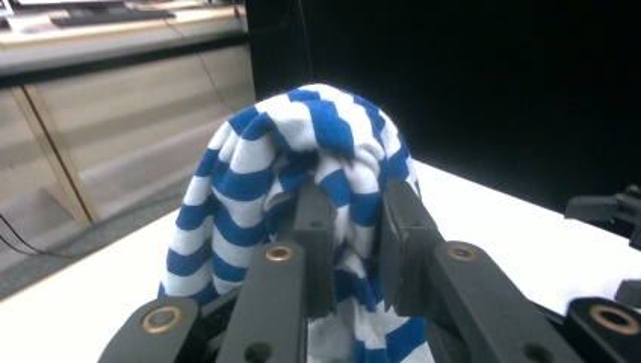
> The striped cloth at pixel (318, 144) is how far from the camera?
It's 9.3 cm away.
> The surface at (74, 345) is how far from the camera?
It's 30.3 cm away.
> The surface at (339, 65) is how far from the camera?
It's 137.4 cm away.
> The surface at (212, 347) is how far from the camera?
It's 6.1 cm away.
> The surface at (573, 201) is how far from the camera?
It's 32.0 cm away.
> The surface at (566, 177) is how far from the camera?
It's 95.8 cm away.
